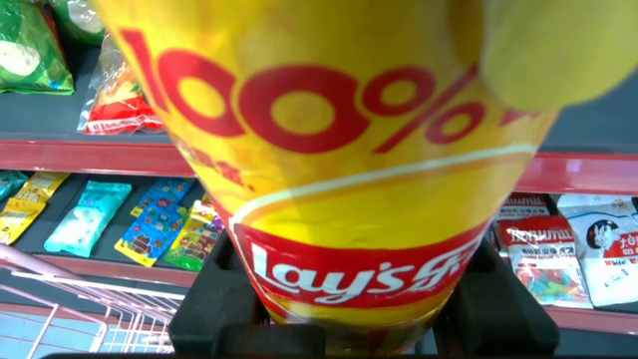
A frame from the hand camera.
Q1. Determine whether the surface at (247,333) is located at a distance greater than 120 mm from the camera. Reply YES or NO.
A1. NO

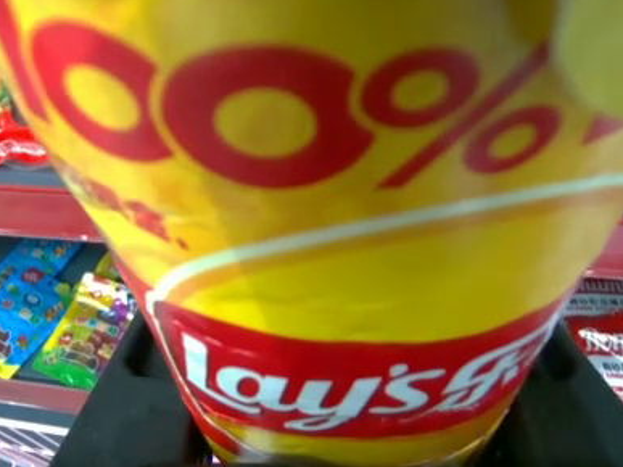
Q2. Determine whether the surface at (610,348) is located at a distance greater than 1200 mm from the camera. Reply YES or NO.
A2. NO

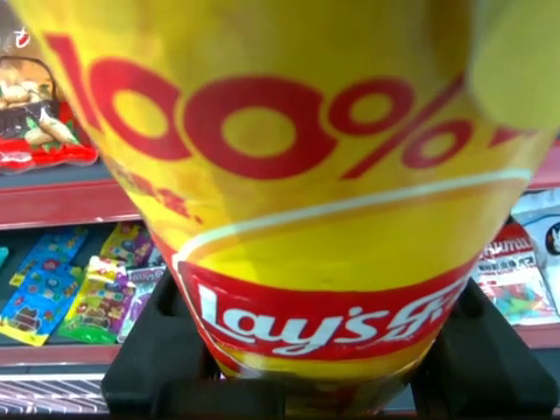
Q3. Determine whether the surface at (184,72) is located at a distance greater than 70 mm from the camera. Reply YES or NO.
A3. NO

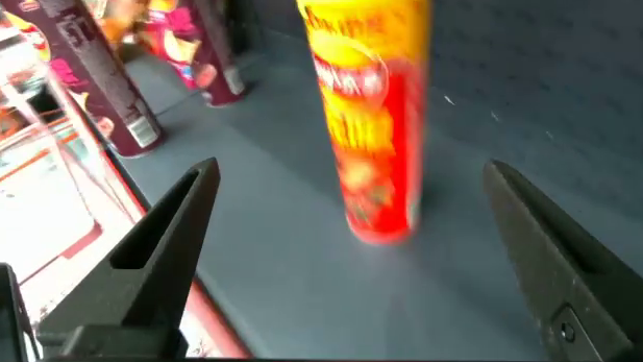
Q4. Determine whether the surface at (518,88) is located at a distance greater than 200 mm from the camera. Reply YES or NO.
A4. YES

